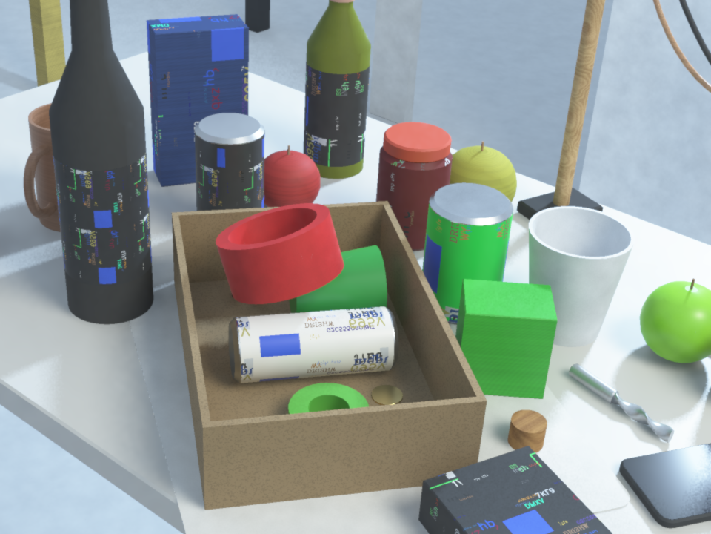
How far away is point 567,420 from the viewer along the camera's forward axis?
87.3 centimetres

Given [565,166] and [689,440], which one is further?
[565,166]

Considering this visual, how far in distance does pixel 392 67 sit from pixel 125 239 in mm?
2473

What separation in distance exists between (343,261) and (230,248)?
11.2 centimetres

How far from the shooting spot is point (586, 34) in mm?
1060

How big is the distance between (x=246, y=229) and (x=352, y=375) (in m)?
0.15

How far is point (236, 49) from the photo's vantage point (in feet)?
3.69

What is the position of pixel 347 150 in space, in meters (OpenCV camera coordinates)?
(-0.009, -0.129, 1.202)

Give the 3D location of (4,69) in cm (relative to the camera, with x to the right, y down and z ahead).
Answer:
(-115.5, -65.0, 357.7)

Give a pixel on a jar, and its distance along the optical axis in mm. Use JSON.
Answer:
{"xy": [413, 174], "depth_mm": 1036}

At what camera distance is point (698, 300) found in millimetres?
917

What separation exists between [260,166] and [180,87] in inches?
6.12

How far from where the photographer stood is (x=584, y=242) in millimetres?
984

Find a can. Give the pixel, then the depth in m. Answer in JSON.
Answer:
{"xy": [312, 344], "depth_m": 0.866}

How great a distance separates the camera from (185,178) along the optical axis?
1181 millimetres

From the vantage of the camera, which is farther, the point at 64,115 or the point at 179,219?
the point at 179,219

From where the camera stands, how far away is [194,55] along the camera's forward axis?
111.3 cm

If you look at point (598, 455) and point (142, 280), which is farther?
point (142, 280)

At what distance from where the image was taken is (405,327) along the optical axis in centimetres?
95.8
